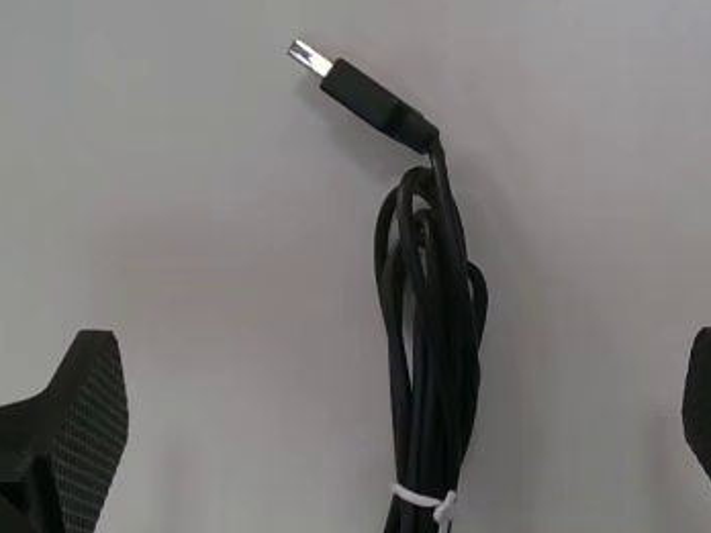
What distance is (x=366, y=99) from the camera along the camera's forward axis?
0.615 feet

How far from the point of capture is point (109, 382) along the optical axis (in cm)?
14.8

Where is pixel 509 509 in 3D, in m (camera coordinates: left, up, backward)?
(-0.033, -0.052, -0.189)

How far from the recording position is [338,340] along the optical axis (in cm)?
19.8

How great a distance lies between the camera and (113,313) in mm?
209

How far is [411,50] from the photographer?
0.198 meters

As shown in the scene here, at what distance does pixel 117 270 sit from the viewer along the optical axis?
0.210m

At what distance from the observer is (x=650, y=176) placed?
187 mm

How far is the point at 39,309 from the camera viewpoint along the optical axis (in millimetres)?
213

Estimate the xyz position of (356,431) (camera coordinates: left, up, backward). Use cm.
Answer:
(0.0, -3.7, -19.6)

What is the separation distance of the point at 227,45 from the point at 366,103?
0.041 m

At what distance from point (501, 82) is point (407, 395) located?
0.071 m

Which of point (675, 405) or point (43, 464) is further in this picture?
point (675, 405)

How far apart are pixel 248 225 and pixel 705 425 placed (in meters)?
0.106

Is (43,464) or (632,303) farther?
(632,303)

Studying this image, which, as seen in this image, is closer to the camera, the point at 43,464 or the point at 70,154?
the point at 43,464

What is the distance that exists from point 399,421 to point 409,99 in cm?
7.1

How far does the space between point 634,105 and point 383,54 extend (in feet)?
0.181

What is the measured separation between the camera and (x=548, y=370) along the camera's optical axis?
18.9 centimetres

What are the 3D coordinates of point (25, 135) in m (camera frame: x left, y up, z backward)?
(0.081, 0.032, -0.217)

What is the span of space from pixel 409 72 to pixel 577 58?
3.6 centimetres
